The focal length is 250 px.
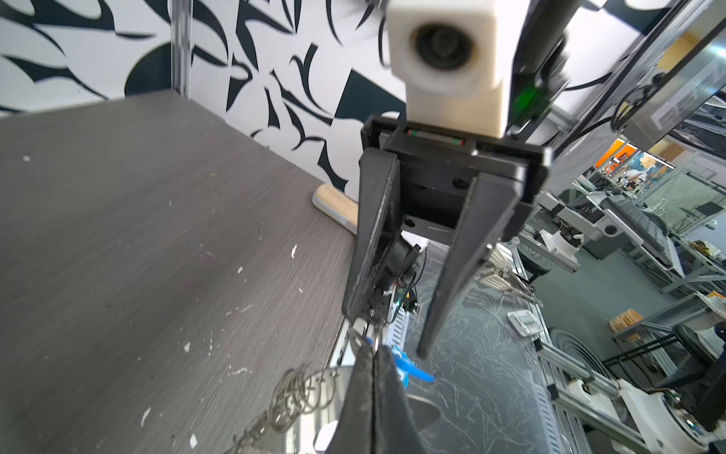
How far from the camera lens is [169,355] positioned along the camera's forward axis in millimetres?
336

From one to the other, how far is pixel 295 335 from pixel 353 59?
618 mm

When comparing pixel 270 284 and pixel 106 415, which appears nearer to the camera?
pixel 106 415

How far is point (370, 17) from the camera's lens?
0.605 metres

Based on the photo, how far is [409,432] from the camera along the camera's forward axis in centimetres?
5.9

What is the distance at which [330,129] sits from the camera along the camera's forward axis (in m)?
0.763

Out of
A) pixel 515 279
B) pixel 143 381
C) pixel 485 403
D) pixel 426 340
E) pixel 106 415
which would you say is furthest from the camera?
pixel 515 279

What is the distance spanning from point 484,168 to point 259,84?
2.666 feet

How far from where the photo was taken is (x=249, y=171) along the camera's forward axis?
653 millimetres

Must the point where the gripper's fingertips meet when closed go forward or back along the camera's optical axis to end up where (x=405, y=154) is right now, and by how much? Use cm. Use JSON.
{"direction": "forward", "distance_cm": 3.6}

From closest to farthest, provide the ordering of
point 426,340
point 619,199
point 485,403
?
point 426,340
point 485,403
point 619,199

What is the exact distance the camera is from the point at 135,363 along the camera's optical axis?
1.040 ft

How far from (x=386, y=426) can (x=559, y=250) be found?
1374 millimetres

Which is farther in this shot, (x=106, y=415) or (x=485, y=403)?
(x=485, y=403)

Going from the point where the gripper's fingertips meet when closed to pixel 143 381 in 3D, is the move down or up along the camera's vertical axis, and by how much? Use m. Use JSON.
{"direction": "down", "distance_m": 0.136}

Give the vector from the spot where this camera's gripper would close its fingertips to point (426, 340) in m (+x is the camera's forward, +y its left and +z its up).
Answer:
(0.007, -0.022, 0.005)

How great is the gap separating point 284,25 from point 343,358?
748 mm

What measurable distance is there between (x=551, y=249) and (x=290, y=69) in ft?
4.066

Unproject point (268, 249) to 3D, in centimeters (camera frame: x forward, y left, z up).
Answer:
(52.0, 21.2, -6.2)

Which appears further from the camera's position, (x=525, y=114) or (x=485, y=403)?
(x=485, y=403)

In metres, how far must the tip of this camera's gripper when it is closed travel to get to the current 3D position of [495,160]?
0.101

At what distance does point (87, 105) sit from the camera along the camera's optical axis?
1.857 feet

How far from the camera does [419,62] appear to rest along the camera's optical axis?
83 millimetres

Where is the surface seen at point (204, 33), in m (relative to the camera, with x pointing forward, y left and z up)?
(0.709, 0.472, 0.481)

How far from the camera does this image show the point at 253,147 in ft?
2.394

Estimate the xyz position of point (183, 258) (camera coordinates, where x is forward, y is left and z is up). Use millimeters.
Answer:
(429, 319, -66)

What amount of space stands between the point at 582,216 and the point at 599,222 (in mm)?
41
